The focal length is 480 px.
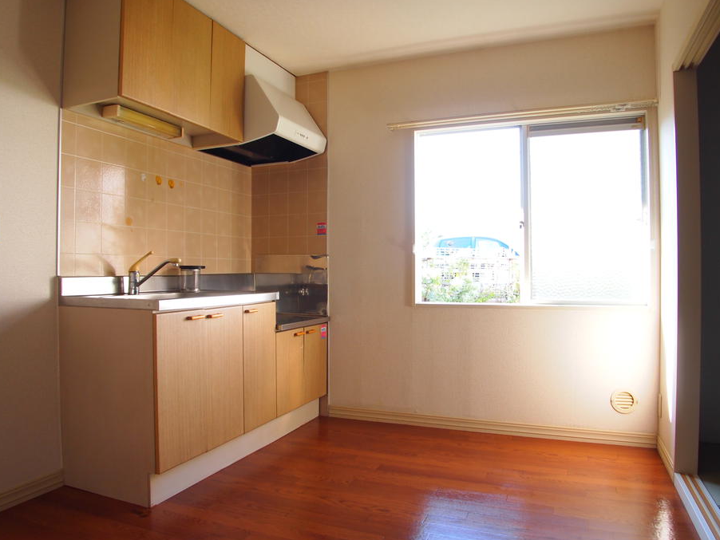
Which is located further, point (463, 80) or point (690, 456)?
point (463, 80)

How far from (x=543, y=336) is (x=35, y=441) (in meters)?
2.89

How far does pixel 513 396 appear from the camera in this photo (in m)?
3.20

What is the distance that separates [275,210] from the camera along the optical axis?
150 inches

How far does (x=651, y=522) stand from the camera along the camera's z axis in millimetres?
2063

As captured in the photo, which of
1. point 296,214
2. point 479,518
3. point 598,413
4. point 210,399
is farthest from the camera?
point 296,214

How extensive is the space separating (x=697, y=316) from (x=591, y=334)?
73 centimetres

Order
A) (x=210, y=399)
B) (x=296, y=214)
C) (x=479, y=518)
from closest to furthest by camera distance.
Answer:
(x=479, y=518)
(x=210, y=399)
(x=296, y=214)

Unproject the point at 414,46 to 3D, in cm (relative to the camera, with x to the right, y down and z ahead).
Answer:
(38, -154, 329)

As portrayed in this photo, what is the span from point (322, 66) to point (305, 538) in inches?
122

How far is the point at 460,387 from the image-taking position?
131 inches

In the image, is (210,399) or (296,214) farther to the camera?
(296,214)

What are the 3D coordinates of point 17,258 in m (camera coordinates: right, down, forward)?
(-1.59, -0.05, 2.29)

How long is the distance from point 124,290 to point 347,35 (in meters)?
2.11

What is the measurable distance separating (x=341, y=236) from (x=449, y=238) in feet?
2.64

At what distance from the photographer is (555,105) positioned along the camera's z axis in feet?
10.2

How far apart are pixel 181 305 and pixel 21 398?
845mm

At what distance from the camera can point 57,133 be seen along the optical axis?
8.06 feet

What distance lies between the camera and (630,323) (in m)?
2.96

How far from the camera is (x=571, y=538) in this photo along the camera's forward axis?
194cm

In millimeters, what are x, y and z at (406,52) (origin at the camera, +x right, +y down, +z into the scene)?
(330, -1531, 3366)

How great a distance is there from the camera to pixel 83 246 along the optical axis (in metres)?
2.57
